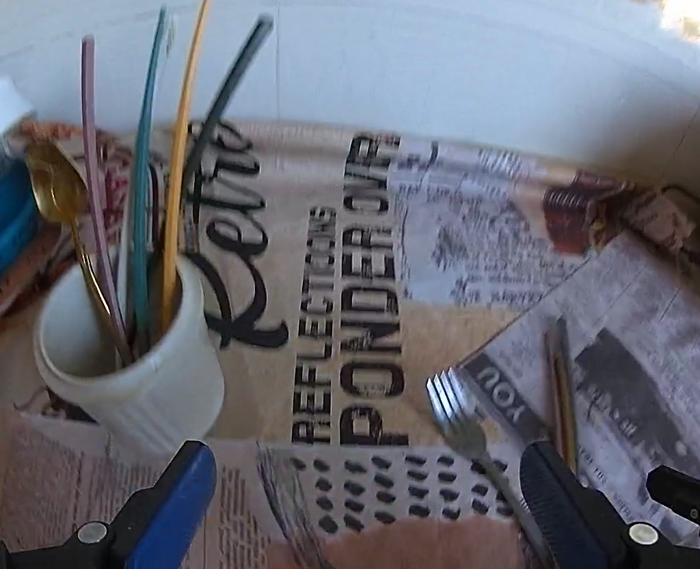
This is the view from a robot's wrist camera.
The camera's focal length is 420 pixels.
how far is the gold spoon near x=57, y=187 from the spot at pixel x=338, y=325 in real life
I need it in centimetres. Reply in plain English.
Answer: The spot at pixel x=338, y=325 and the gold spoon near x=57, y=187 sit about 20.1 cm from each other.
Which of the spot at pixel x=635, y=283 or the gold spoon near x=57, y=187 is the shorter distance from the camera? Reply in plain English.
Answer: Comparing the spot at pixel x=635, y=283 with the gold spoon near x=57, y=187, the nearer to the camera is the gold spoon near x=57, y=187.
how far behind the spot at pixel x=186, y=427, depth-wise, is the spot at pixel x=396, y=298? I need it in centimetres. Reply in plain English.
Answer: The depth offset of the spot at pixel x=396, y=298 relative to the spot at pixel x=186, y=427 is 10.0 cm.
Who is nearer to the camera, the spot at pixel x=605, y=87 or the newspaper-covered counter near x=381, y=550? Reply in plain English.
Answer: Of the spot at pixel x=605, y=87 and the newspaper-covered counter near x=381, y=550, the one in front from the camera's view is the newspaper-covered counter near x=381, y=550.
